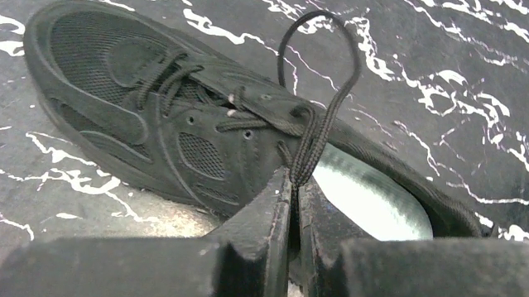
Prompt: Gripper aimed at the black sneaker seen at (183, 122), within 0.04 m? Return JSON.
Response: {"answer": false}

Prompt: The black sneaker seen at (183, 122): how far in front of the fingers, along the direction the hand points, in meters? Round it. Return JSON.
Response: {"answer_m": 0.03}

